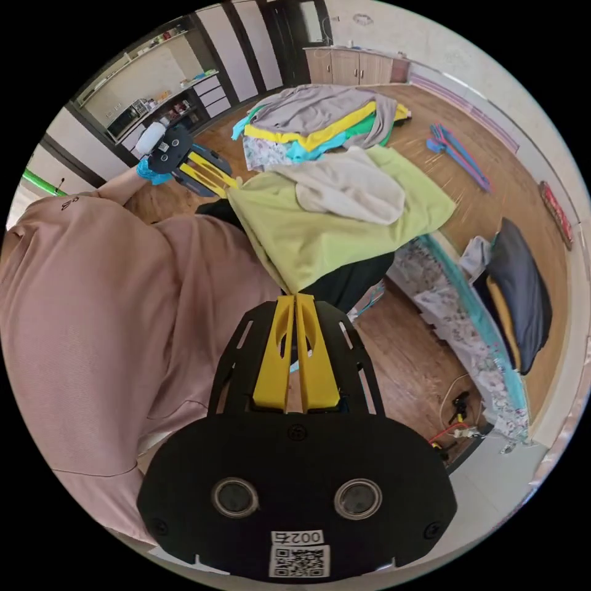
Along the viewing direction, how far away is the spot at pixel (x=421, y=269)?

Around 0.519 metres

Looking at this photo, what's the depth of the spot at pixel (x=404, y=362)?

Around 0.843 metres

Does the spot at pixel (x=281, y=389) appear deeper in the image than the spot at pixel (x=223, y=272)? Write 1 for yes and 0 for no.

0

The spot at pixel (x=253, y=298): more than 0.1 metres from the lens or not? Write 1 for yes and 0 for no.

1

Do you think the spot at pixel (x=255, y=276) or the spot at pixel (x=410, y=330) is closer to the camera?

The spot at pixel (x=255, y=276)

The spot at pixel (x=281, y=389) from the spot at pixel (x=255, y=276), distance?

Around 0.221 metres

